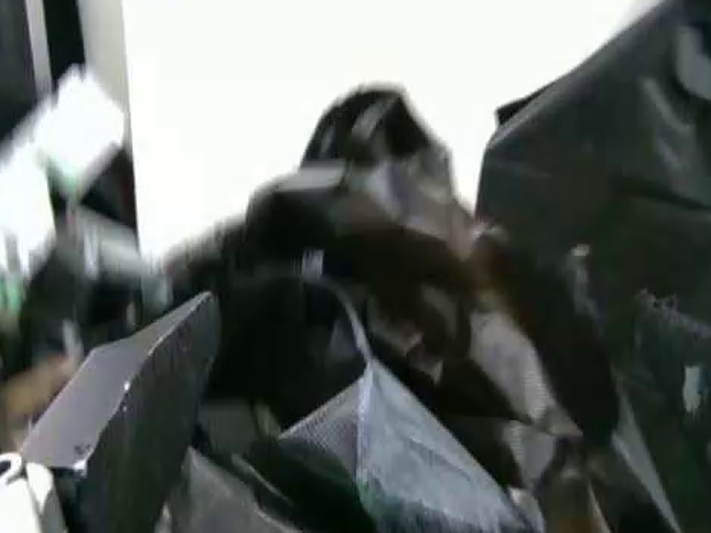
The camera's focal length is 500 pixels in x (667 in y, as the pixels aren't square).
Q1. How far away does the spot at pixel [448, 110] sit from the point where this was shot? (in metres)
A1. 0.496 m

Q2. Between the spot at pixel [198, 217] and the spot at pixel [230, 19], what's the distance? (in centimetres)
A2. 22.8 cm

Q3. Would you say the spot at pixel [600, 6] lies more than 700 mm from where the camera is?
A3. nope

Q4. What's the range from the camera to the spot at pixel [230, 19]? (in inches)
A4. 25.4 in

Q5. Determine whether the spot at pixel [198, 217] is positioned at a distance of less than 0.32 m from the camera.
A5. nope

